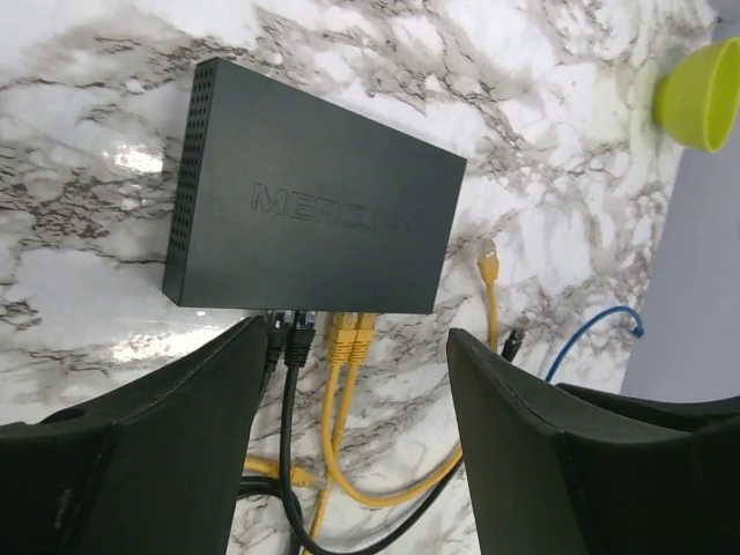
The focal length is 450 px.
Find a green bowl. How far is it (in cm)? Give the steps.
Position in the image: (697, 98)
Endpoints: (696, 51), (696, 148)
Apparent size = 148 − 51 = 97 px
Actual size ≈ 9.6 cm
Depth = focal length × actual size / apparent size = 450 × 9.6 / 97 = 44.5 cm
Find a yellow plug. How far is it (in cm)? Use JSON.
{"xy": [487, 249], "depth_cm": 31.0}
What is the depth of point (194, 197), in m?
0.177
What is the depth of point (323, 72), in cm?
22.8
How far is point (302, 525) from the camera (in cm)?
27.1
